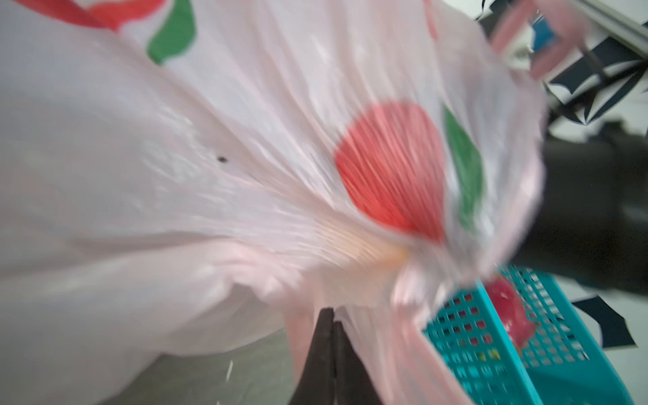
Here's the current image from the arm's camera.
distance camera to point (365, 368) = 63 mm.
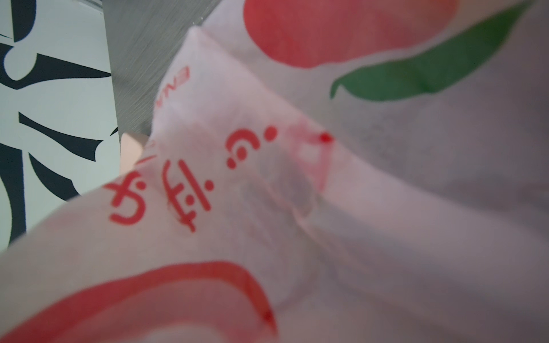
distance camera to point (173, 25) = 223 mm.
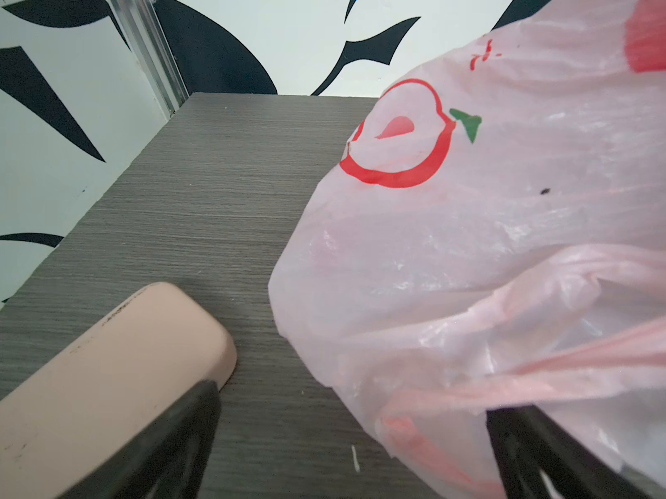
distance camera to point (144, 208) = 259 mm.
